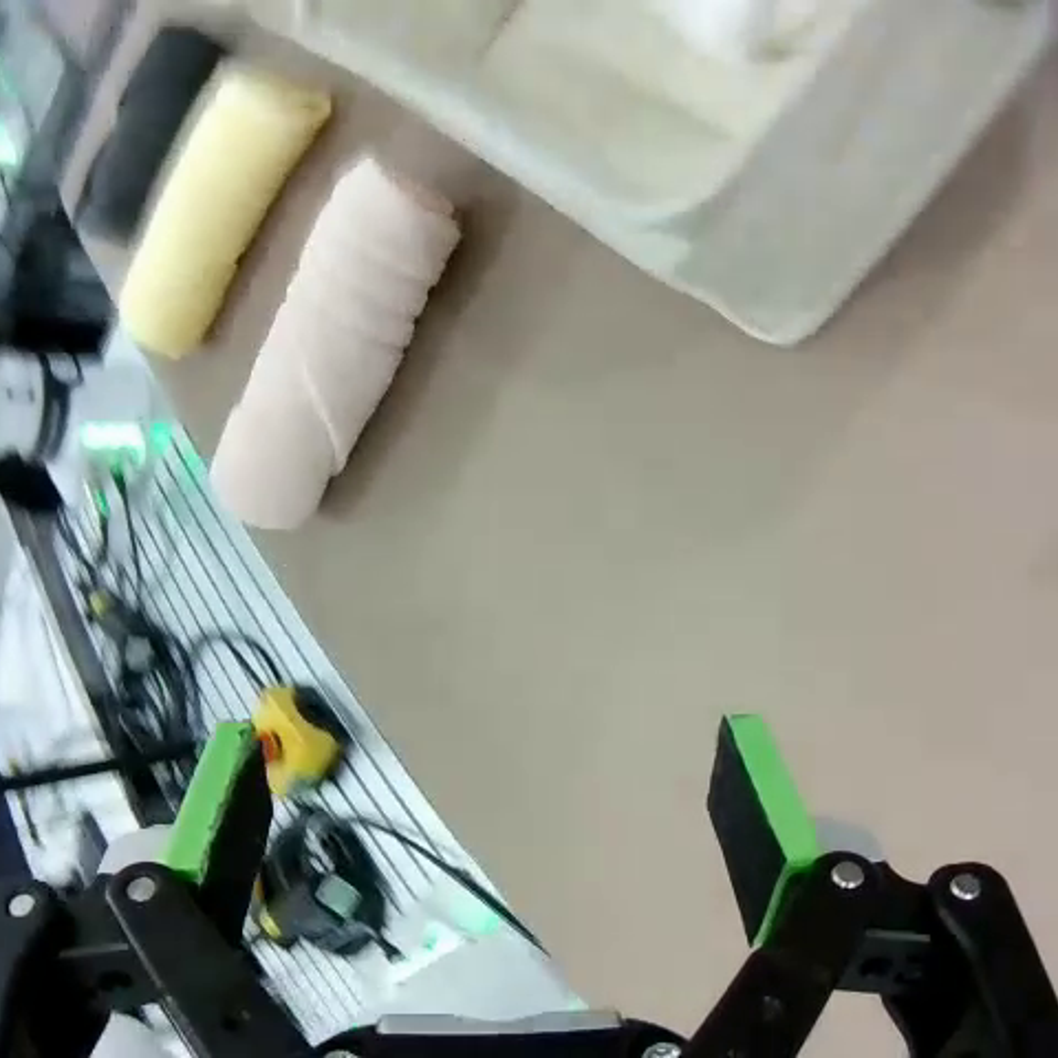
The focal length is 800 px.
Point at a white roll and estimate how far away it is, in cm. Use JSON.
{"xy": [382, 241], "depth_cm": 38.5}
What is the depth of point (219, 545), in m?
0.843
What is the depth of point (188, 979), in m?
0.077
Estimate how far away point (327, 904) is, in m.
0.665
